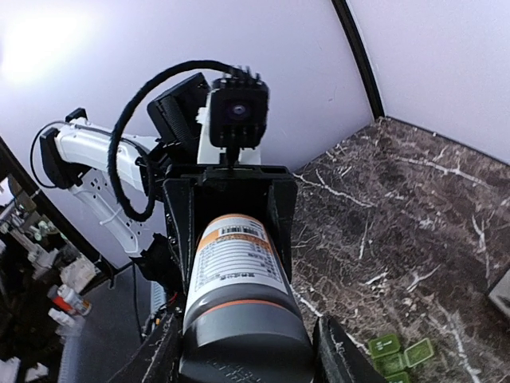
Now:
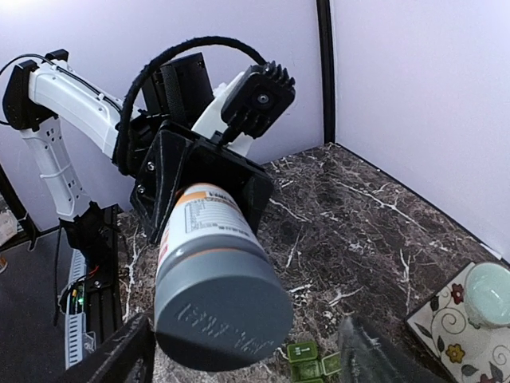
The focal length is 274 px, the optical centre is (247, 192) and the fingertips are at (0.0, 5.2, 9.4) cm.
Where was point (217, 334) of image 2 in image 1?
[240, 380]
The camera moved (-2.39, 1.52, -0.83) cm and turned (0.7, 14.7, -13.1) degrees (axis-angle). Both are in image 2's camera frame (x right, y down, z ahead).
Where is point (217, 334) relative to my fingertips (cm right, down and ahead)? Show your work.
Match in image 1: (240, 380)
Lens distortion: large, but it has little effect on this depth
With the camera's turn undone = (240, 380) rotated by (-0.7, -14.7, 13.1) degrees = (121, 382)
Shift in x = 121 − 217 = -96 px
Pixels from centre = 121 − 247 = -126 px
Depth = (focal length × move right − pixels from centre × move ahead) ÷ shift = (274 × (-2.39) − (-126) × (-0.83)) ÷ (-96) = (-654.86 − 104.58) ÷ (-96) = -759.44 ÷ (-96) = 7.9 cm
Right of the camera ≈ -0.9 cm
Down from the camera ≈ 4.6 cm
Offset = (right, down, depth) − fingertips = (-0.9, 4.6, 7.9) − (0.0, 5.2, 9.4) = (-0.9, -0.6, -1.5) cm
Would the fingertips close on that exact spot? maybe
